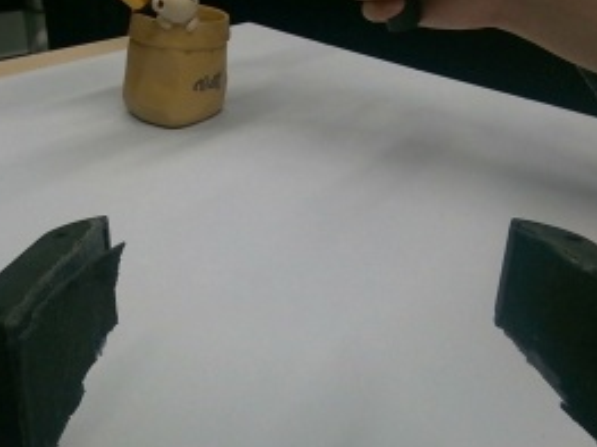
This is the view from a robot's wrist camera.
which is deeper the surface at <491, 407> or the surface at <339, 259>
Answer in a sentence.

Of the surface at <491, 407> and the surface at <339, 259>, the one with the larger depth is the surface at <339, 259>.

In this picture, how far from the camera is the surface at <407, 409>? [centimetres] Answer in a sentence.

The camera is separated from the surface at <407, 409> by 20.0 centimetres.

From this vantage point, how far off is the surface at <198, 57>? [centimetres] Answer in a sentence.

The camera is separated from the surface at <198, 57> by 35.4 centimetres.

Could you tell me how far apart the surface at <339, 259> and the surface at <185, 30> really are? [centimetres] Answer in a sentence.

Measured in 3D, the distance from the surface at <339, 259> to the surface at <185, 30> is 19.6 centimetres.

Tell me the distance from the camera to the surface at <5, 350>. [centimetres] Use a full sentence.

The camera's distance to the surface at <5, 350> comes out to 6.0 centimetres.

